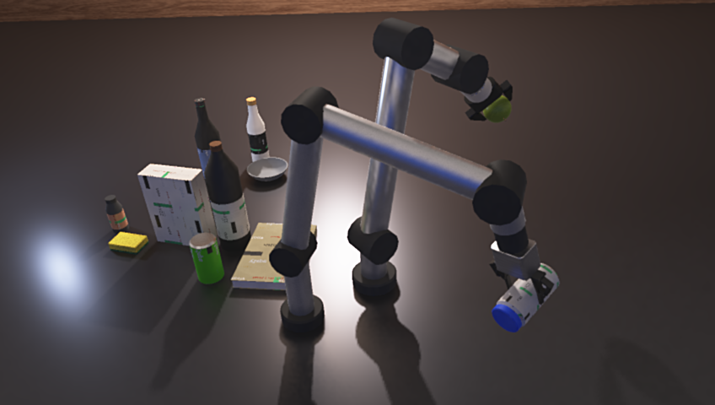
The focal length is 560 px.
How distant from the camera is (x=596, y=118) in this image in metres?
2.132

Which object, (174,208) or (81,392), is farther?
(174,208)

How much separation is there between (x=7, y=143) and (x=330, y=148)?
1307 millimetres

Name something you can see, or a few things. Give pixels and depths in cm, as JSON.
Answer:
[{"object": "bowl", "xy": [267, 169], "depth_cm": 192.6}, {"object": "box", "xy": [177, 202], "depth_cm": 150.8}, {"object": "bottle", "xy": [227, 200], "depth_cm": 146.5}, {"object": "can", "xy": [206, 258], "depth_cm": 139.4}]

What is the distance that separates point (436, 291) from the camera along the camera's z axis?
1374mm

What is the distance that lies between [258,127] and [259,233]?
471 millimetres

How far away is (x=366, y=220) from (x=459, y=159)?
40.8 centimetres

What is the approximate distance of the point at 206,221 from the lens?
5.092 feet

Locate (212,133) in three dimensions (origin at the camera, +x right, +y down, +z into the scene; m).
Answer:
(-0.450, -0.213, 1.738)

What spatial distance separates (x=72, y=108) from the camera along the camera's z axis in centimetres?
250.5

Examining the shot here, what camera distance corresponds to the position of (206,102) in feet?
8.130

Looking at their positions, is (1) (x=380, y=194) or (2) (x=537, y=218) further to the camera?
(2) (x=537, y=218)

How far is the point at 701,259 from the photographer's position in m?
1.420

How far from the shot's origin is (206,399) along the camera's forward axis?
3.745ft

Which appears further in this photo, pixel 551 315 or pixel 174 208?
pixel 174 208

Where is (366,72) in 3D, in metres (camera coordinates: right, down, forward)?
(0.042, -0.624, 2.691)

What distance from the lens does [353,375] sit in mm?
1171

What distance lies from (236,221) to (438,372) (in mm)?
670
